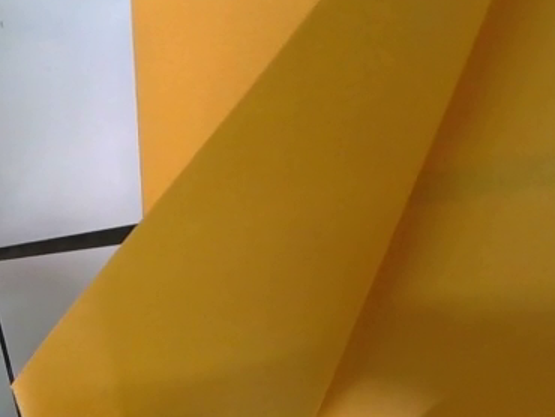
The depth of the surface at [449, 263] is 83 millimetres.
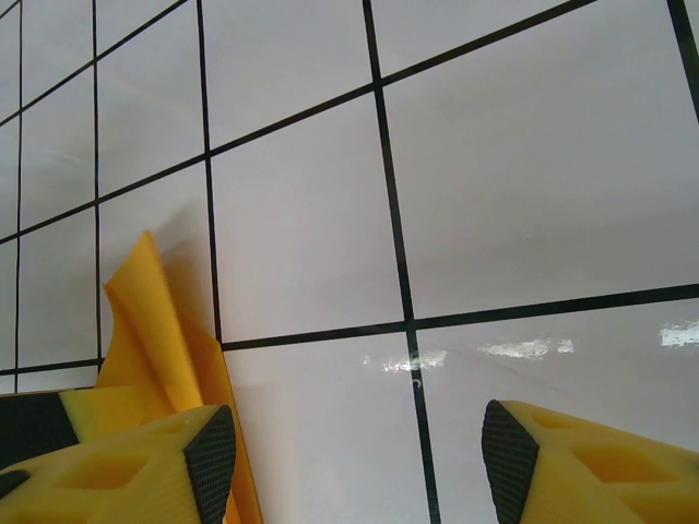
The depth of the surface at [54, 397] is 157 millimetres.
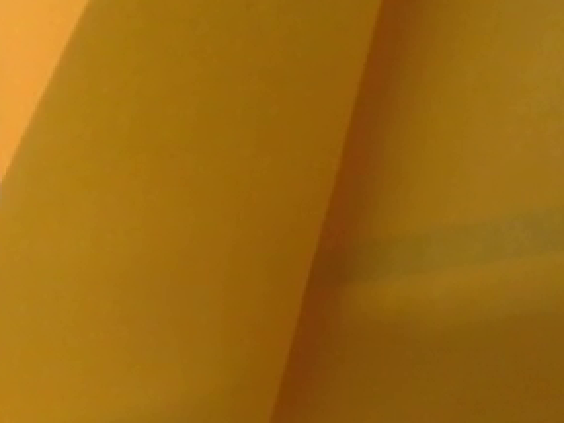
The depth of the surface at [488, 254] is 77 millimetres.
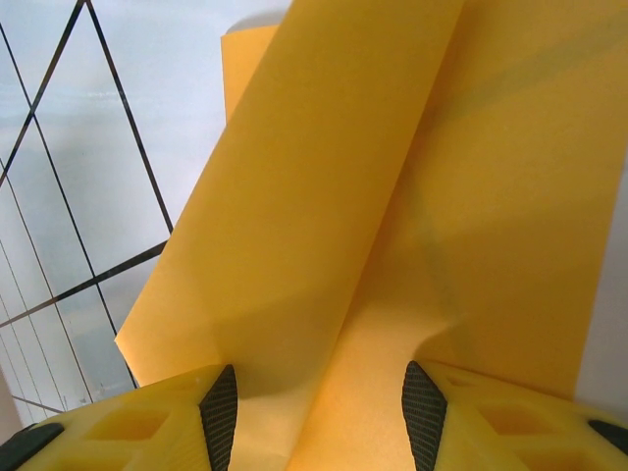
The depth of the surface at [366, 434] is 104 millimetres.
